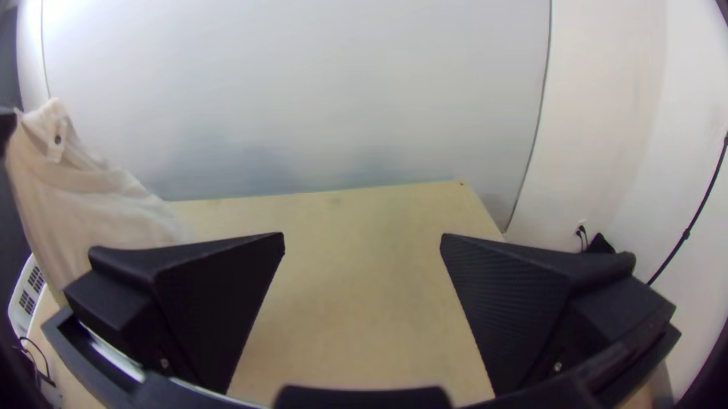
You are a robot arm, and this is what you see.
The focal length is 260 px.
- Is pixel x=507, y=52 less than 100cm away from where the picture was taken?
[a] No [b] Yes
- [b] Yes
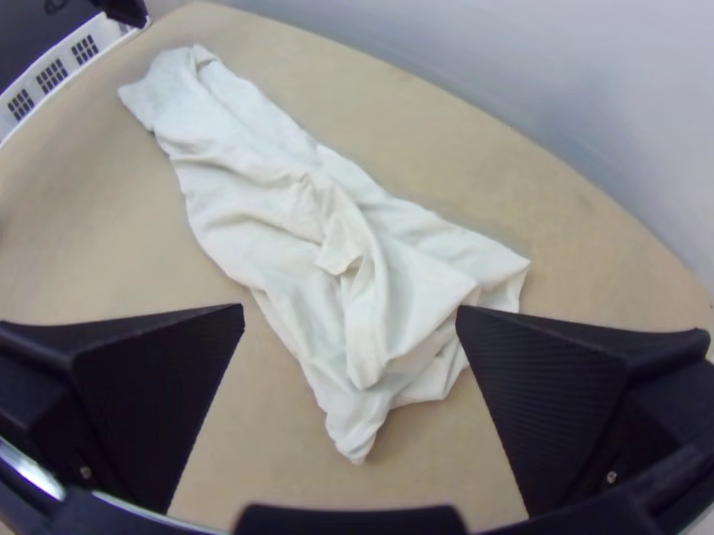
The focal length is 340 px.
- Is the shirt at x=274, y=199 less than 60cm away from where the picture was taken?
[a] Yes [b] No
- [a] Yes
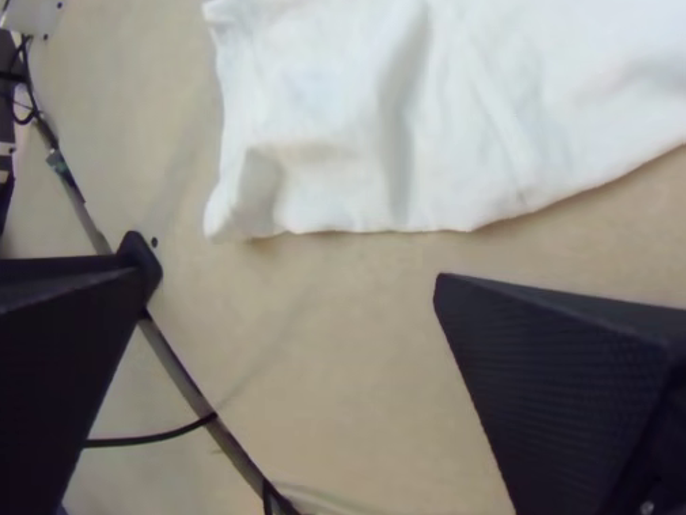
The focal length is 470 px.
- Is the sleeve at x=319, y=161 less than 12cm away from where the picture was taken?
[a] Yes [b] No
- [b] No
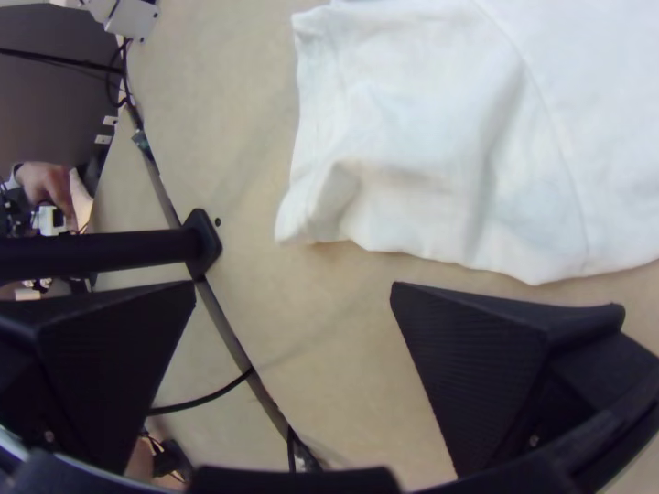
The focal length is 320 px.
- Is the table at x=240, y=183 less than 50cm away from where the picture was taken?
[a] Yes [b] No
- [a] Yes
